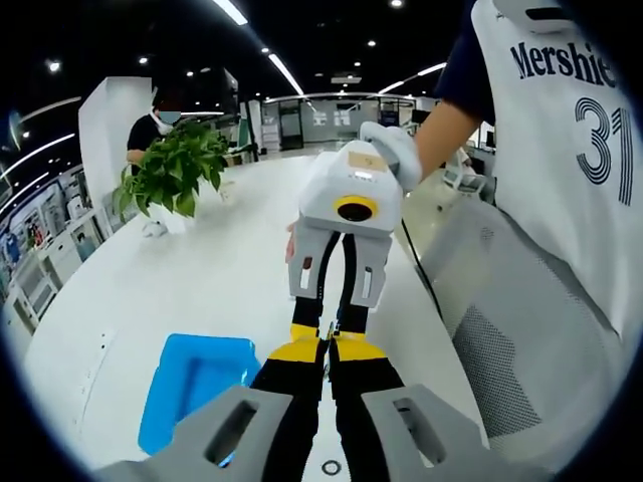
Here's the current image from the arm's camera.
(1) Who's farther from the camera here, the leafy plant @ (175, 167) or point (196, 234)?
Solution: point (196, 234)
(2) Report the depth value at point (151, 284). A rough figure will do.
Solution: 35 cm
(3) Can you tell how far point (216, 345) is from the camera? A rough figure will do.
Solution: 20 cm
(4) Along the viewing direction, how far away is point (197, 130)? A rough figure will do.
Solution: 48 cm
